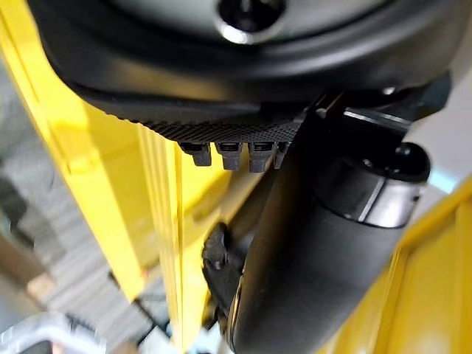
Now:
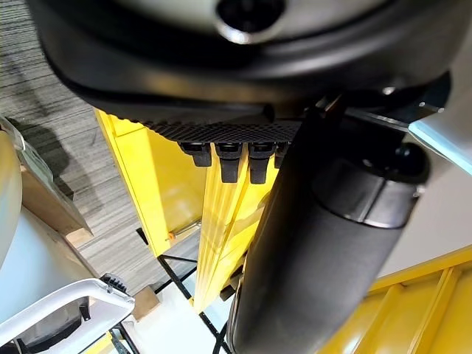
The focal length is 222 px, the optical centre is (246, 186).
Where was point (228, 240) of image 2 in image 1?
[181, 250]
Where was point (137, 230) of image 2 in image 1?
[108, 274]
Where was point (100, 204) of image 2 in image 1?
[64, 249]
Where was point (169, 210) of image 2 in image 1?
[138, 245]
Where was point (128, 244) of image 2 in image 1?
[99, 291]
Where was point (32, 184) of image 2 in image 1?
out of view
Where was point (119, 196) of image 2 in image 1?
[83, 238]
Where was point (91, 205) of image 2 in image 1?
[54, 250]
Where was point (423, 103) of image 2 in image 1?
on the gripper
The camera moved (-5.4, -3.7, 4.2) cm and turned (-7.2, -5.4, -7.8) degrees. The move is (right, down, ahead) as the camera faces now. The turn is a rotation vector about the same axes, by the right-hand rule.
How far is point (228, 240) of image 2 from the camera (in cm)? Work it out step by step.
In image 1: (181, 250)
Lens distortion: small
With the camera's turn undone = (181, 250) rotated by (7.2, 5.4, 7.8) degrees = (199, 212)
Shift in x = 199 − 228 = -29 px
Pixels from centre = 199 − 246 = -47 px
Depth = (focal length × move right − pixels from centre × move ahead) ÷ shift = (222 × (-5.4) − (-47) × 4.2) ÷ (-29) = (-1198.8 − (-197.4)) ÷ (-29) = -1001.4 ÷ (-29) = 34.5 cm
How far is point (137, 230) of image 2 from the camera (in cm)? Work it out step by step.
In image 1: (108, 274)
Lens distortion: small
With the camera's turn undone = (108, 274) rotated by (7.2, 5.4, 7.8) degrees = (132, 223)
Shift in y = 223 − 230 = -7 px, too small to triangulate
Depth by eye ≈ 130.1 cm
